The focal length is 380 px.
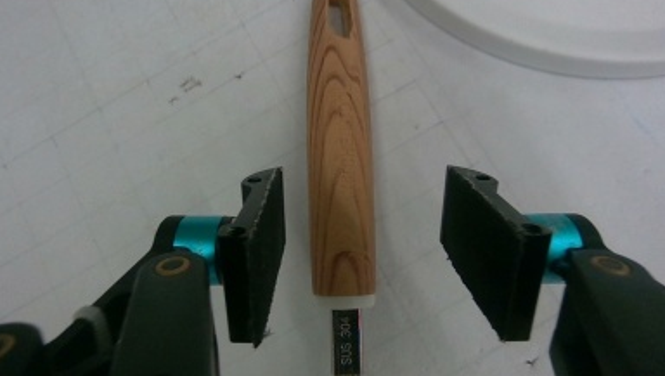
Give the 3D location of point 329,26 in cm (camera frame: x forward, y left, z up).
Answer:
(13.5, 0.1, 5.8)

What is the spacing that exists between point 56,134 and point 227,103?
0.248ft

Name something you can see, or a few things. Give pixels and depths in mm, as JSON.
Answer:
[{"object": "handle", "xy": [340, 130], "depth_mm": 124}]

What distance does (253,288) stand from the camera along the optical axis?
0.239 feet

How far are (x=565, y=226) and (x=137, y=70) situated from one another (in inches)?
6.33

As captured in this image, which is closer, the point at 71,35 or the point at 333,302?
the point at 333,302

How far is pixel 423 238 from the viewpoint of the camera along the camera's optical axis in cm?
13.5

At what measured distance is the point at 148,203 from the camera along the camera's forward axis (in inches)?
5.69

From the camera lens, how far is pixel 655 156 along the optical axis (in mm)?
132

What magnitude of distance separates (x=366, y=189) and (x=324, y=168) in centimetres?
1.5

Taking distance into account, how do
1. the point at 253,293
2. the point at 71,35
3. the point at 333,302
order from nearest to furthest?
the point at 253,293
the point at 333,302
the point at 71,35

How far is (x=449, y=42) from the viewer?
0.469ft

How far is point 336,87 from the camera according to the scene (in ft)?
0.41

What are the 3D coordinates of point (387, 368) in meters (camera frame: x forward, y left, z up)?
(0.130, -0.019, -0.062)

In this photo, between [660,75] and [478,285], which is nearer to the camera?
[478,285]

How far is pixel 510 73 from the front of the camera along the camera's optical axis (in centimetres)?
14.0

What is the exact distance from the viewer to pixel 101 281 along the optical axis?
5.58 inches

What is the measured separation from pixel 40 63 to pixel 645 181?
0.799ft
